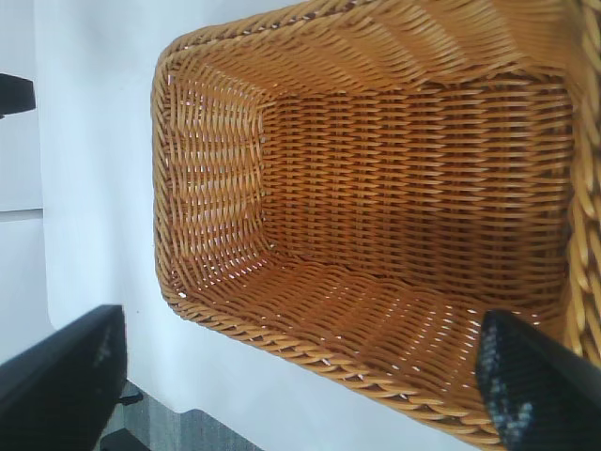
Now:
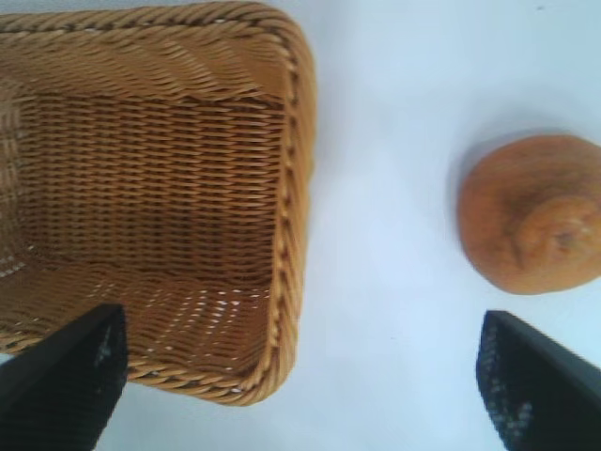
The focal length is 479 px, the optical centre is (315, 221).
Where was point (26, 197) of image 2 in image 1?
[268, 198]
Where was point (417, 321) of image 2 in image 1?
out of view
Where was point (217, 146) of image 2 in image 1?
[464, 135]
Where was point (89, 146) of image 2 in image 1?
[324, 146]
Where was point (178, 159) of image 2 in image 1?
[417, 154]
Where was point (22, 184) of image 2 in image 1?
[264, 186]
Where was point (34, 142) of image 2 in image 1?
[274, 145]
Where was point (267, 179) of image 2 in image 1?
[533, 173]
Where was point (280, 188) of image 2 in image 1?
[577, 178]
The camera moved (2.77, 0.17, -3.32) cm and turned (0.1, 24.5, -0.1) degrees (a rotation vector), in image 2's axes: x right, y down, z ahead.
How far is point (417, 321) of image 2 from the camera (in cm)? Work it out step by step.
In image 1: out of view, so can't triangulate
Depth ≈ 30.1 cm
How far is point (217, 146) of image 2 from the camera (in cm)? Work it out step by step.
In image 1: (464, 135)
Lens distortion: small
With the camera's turn undone = (464, 135) rotated by (-0.1, -24.5, 0.1) degrees = (254, 139)
Parallax in x = 254 − 217 = 37 px
Pixels from centre = 254 − 315 = -61 px
Depth = (focal length × move right − pixels from centre × move ahead) ÷ parallax = (479 × 2.77 − (-61) × (-3.32)) ÷ 37 = (1326.83 − 202.52) ÷ 37 = 1124.31 ÷ 37 = 30.4 cm
